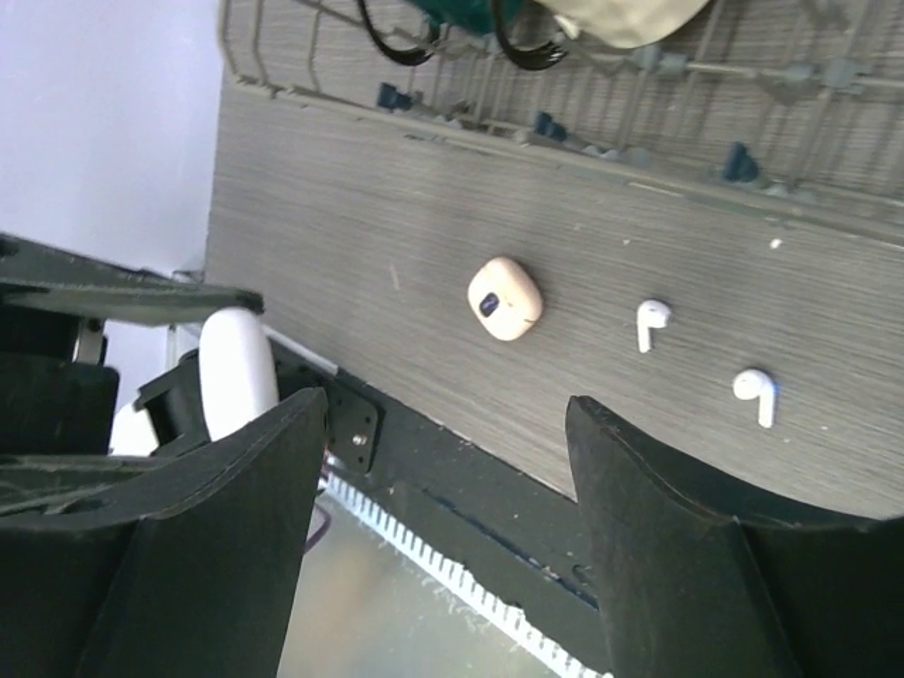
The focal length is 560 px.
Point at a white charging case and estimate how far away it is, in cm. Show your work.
Pixel: (503, 295)
Edge pixels: (477, 272), (530, 325)
Span in the image = sqrt((530 - 477)^2 + (325 - 272)^2) = 75 px
True span ≈ 5.1 cm
Depth = focal length * true span / span in the image = 560 * 5.1 / 75 = 38.1 cm
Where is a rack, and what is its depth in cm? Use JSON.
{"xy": [760, 112], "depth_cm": 28.0}
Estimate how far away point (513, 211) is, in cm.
37.9
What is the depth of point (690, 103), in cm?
30.1
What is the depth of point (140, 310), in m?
0.191
